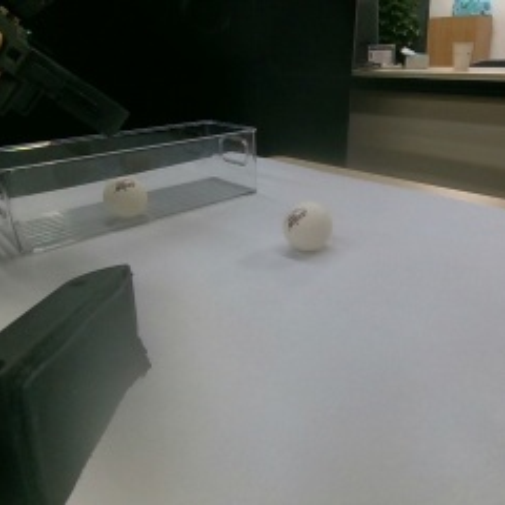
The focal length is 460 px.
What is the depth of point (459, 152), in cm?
165.1
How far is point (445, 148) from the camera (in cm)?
168.6
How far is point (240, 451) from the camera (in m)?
0.187
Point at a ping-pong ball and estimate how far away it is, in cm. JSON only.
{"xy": [308, 219], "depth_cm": 35.0}
